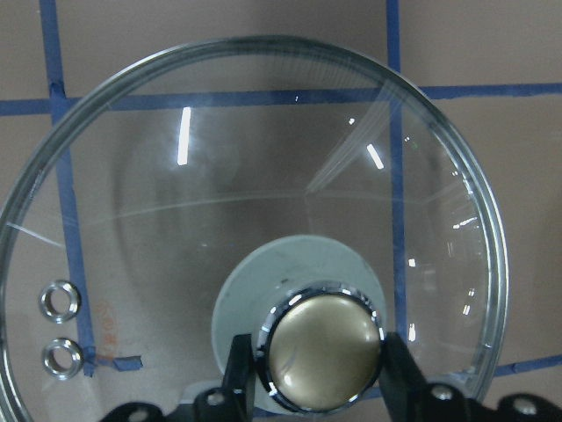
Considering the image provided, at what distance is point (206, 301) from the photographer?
0.987 feet

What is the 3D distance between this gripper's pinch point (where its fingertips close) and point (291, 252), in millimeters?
43

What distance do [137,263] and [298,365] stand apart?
0.189 meters

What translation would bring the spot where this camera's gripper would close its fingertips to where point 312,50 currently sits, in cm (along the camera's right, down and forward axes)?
(0.2, -14.0, 4.8)

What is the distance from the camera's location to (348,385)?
0.452 feet

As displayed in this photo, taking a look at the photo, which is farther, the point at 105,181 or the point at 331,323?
the point at 105,181

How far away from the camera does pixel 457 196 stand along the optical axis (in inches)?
12.83

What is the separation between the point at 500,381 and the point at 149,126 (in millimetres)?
358

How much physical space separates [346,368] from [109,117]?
228 mm

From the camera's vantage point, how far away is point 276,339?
13.6cm

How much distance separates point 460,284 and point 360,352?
0.232m

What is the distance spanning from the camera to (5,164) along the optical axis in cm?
26.7

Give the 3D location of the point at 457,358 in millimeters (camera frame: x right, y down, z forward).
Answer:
(147, 125, 344)

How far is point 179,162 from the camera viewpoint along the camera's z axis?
0.286m

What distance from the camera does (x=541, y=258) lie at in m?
0.349

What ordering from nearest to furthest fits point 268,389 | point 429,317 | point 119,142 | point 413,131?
point 268,389
point 119,142
point 413,131
point 429,317

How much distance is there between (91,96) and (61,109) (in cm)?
10.4

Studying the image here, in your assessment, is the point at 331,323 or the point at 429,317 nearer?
the point at 331,323

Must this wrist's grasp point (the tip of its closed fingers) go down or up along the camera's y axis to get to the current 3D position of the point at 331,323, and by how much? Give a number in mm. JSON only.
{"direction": "up", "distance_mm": 20}

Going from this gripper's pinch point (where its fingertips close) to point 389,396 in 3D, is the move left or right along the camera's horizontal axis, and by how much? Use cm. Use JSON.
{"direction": "right", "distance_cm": 2.4}

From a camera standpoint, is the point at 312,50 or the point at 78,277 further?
the point at 78,277

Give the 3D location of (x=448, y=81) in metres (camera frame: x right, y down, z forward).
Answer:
(0.127, -0.100, 0.316)

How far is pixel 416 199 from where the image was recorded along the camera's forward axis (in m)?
0.321

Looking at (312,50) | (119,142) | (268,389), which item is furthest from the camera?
(119,142)

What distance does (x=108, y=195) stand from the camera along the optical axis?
0.281 metres

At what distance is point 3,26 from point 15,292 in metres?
0.175

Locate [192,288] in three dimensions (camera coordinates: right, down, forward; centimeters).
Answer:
(-6.8, 5.8, 29.8)
